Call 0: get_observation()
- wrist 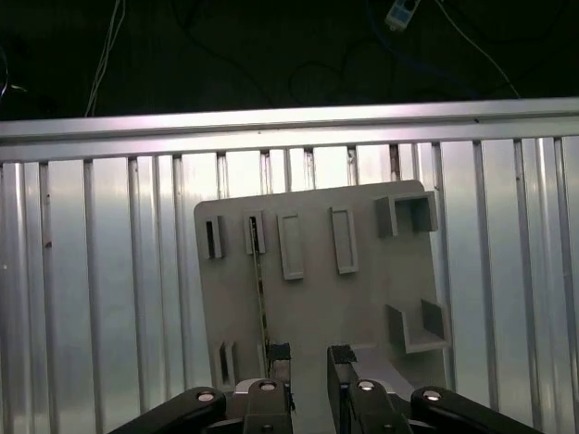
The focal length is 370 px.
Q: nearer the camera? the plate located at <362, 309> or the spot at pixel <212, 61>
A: the plate located at <362, 309>
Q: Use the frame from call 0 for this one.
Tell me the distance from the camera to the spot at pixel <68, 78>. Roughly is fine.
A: approximately 115 centimeters
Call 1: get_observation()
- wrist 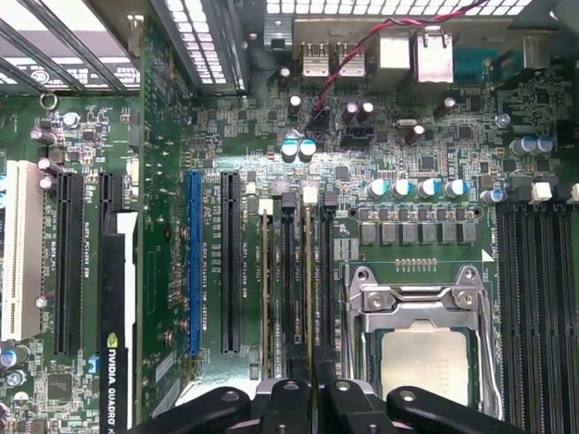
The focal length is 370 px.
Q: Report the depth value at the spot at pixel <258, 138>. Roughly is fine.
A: approximately 19 centimeters
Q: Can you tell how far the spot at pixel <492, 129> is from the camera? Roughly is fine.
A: approximately 20 centimeters
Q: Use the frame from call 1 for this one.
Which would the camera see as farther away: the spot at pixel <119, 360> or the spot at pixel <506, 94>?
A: the spot at pixel <506, 94>
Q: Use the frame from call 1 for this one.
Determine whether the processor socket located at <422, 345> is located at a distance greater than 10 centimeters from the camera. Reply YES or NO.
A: YES
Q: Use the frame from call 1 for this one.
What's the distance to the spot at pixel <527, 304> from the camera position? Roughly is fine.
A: approximately 19 centimeters
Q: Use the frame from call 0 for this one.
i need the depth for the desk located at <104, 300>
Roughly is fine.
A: approximately 32 centimeters
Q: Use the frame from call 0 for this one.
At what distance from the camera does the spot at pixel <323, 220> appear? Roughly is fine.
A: approximately 32 centimeters
